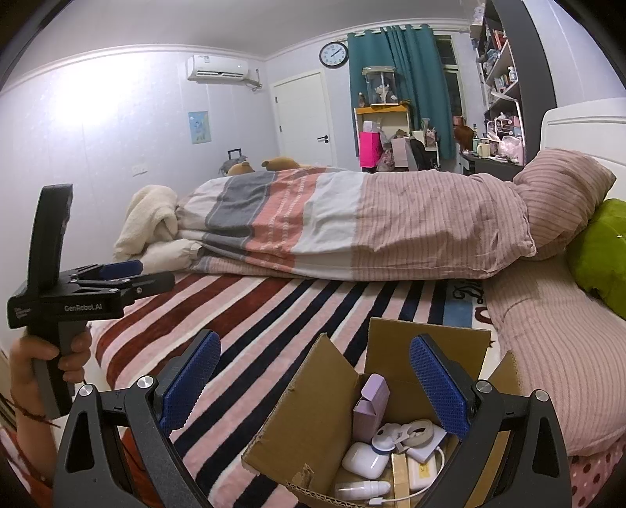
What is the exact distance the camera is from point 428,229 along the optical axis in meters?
0.464

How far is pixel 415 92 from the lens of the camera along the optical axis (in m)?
2.002

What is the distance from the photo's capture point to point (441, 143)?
83.93 inches

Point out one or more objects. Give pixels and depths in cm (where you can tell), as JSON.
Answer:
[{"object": "lilac carton", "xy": [372, 403], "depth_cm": 21.1}, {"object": "white tape roll", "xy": [419, 430], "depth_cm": 22.1}, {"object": "white bottle", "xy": [362, 489]}, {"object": "white earbud case", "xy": [362, 461], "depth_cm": 20.9}, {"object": "open cardboard box", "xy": [313, 422], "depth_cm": 18.4}, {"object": "striped blanket", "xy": [250, 340], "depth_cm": 46.1}]

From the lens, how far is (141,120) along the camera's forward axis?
5.292ft

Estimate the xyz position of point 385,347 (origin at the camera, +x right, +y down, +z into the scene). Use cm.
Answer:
(7.6, 8.3, 22.9)

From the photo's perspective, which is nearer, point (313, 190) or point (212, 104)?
point (313, 190)

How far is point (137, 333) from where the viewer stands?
0.486 m

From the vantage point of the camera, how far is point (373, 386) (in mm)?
223

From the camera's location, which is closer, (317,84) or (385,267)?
(385,267)

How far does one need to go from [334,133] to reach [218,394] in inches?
127.11

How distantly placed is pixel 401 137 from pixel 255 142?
6.332 feet

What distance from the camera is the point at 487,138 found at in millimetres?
1057

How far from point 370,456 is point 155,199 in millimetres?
986

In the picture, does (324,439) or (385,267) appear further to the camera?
(385,267)

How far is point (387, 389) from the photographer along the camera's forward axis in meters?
0.234

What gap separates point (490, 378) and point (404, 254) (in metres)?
0.365

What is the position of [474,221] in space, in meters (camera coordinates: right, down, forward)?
(0.336, -0.093, 0.409)
